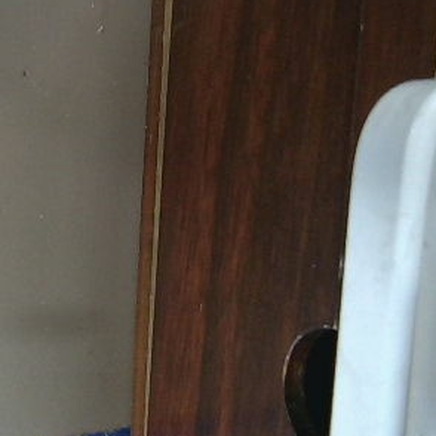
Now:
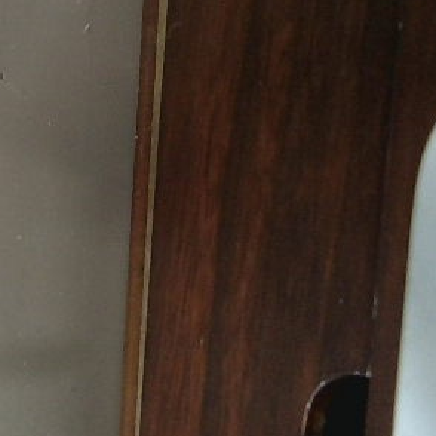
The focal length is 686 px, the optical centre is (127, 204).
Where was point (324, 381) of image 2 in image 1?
[300, 335]
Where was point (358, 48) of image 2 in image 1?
[328, 46]
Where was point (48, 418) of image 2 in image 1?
[68, 377]
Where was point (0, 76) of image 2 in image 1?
[24, 73]
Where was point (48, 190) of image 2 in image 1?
[66, 174]
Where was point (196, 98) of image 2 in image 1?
[197, 91]
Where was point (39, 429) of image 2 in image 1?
[60, 386]
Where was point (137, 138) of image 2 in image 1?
[146, 127]
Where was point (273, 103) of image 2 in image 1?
[260, 94]
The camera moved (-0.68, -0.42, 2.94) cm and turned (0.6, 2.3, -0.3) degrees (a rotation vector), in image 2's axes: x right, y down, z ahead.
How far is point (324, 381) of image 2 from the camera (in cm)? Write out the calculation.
Match in image 1: (300, 335)
Lens distortion: small
Corrected for the turn = (300, 335) rotated by (-0.6, -2.3, 0.3) degrees = (271, 342)
Parallax in x = 271 - 324 = -53 px
Pixels from centre = 271 - 127 = 144 px
Depth = (focal length * move right - pixels from centre * move ahead) / parallax = (686 * (-0.68) - 144 * 2.94) / (-53) = (-466.48 - 423.36) / (-53) = -889.84 / (-53) = 16.8 cm
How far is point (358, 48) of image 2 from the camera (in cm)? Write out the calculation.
Match in image 1: (328, 46)
Lens distortion: small
Corrected for the turn = (328, 46) rotated by (-0.6, -2.3, 0.3) degrees = (299, 56)
Parallax in x = 299 - 358 = -59 px
Pixels from centre = 299 - 127 = 172 px
Depth = (focal length * move right - pixels from centre * move ahead) / parallax = (686 * (-0.68) - 172 * 2.94) / (-59) = (-466.48 - 505.68) / (-59) = -972.16 / (-59) = 16.5 cm
